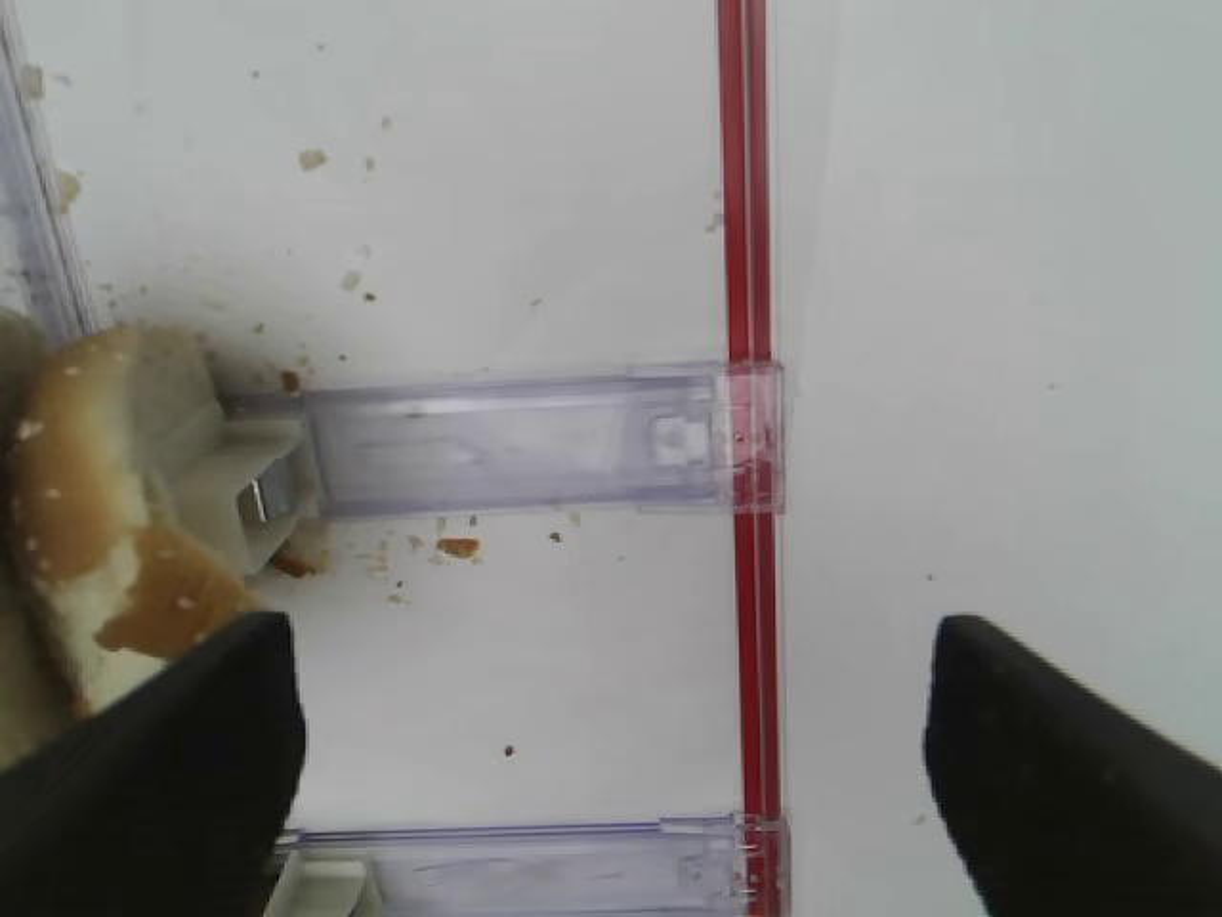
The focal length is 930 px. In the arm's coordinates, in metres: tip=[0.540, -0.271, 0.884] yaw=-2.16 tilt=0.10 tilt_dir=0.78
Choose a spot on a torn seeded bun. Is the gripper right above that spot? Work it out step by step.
Torn seeded bun: at (121, 405)
Going straight down, the gripper lands at: (660, 399)
Error right in the picture ≈ -0.088 m
Error up in the picture ≈ 0.019 m
Picture right, in the arm's axes = (cos(yaw), sin(yaw)) = (cos(-2.16), sin(-2.16)) = (-0.556, -0.831)
Picture up, in the arm's axes = (-sin(yaw), cos(yaw)) = (0.831, -0.556)
Move = error right × picture right + error up × picture up = -0.088 × (-0.556, -0.831) + 0.019 × (0.831, -0.556) = (0.065, 0.063) m
Target = tip + move = (0.540, -0.271) + (0.065, 0.063) = (0.605, -0.208) m
Length of the move = √(0.065² + 0.063²) = 0.091 m
Lined up (within 0.02 m)? 0.091 ≥ 0.02, so no
